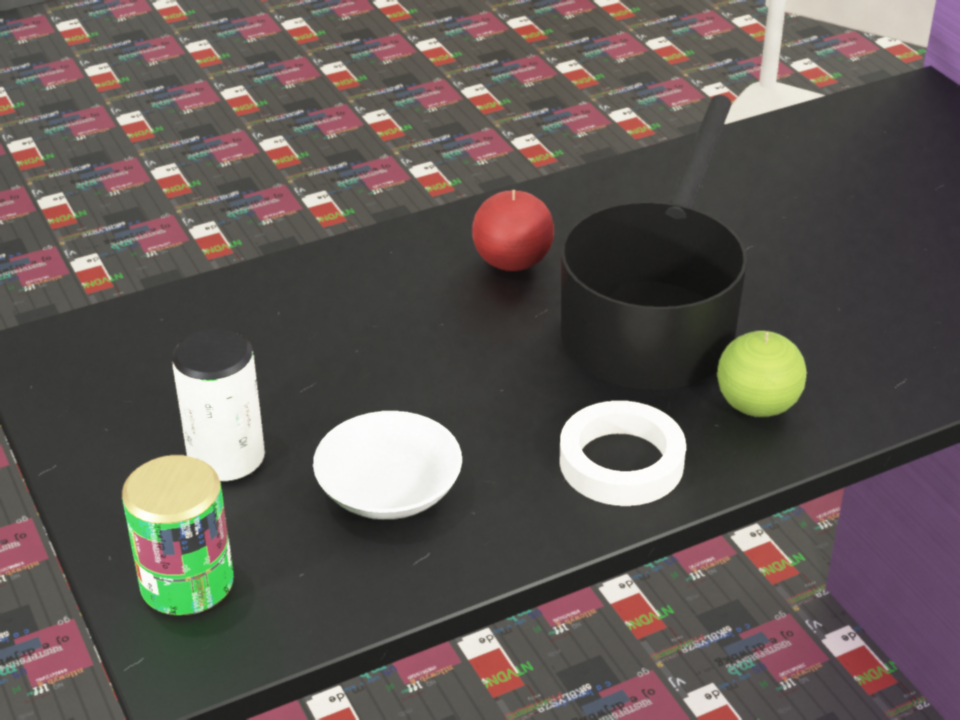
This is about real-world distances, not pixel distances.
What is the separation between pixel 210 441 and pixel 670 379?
16.55 inches

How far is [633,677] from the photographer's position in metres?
2.426

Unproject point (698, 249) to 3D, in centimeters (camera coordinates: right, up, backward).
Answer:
(21.0, 10.6, -158.6)

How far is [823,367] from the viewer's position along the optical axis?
5.027ft

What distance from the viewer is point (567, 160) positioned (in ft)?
11.550

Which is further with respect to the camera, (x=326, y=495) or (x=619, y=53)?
(x=619, y=53)

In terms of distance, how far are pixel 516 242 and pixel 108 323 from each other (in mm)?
402

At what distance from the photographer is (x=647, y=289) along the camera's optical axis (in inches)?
63.78

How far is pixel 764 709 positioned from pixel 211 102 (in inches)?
78.67

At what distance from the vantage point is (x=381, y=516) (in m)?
1.346

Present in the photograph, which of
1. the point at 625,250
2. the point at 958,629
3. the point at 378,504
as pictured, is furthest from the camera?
the point at 958,629

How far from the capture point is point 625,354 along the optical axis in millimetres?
1487

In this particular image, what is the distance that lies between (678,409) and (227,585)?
1.447ft

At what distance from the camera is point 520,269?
1.634 m

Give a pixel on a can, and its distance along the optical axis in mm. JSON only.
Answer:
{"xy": [178, 534], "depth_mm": 1237}

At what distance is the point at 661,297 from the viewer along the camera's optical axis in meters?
1.610

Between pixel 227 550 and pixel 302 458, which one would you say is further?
pixel 302 458

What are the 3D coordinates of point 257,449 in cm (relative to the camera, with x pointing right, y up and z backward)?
(-19.1, -7.7, -141.3)
